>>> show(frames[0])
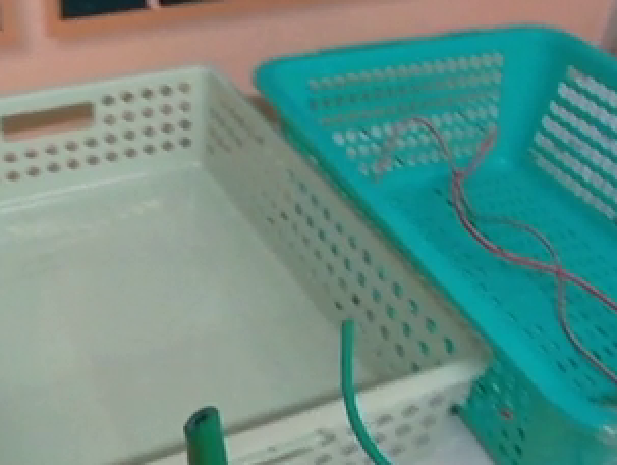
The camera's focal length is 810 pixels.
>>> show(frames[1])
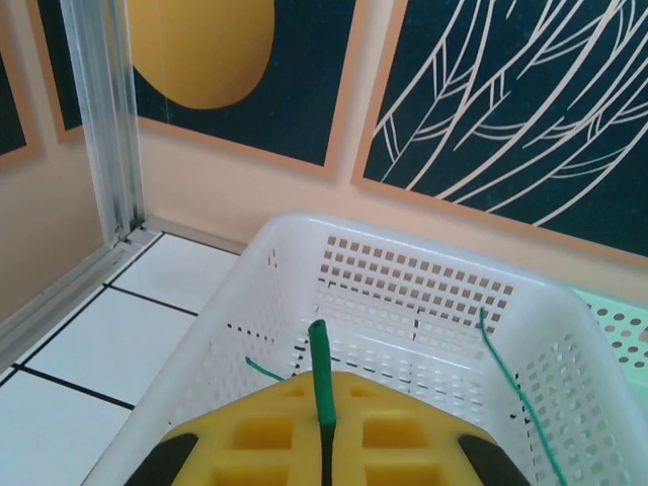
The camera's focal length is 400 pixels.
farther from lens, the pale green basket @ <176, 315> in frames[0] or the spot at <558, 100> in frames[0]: spot at <558, 100> in frames[0]
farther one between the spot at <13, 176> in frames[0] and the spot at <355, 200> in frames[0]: spot at <13, 176> in frames[0]
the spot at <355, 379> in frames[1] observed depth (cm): 8.5
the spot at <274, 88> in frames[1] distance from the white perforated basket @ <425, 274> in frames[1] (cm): 22.5
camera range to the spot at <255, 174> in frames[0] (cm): 55.1
